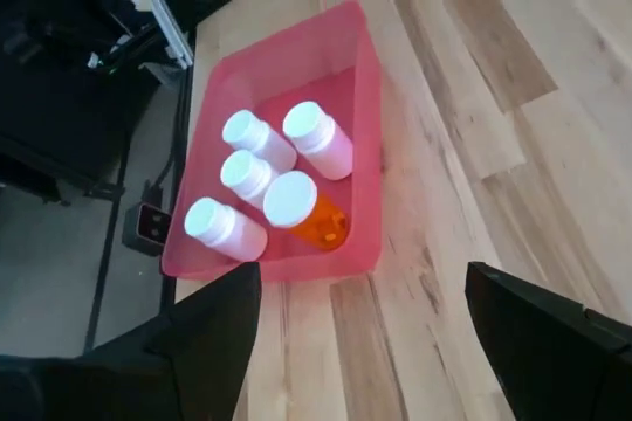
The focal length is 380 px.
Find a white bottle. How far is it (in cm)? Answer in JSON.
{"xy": [322, 144], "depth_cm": 31.6}
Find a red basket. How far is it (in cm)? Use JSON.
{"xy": [315, 62], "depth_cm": 41.5}
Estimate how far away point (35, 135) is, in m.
2.064
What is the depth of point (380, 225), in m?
0.317
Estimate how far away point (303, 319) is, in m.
0.316
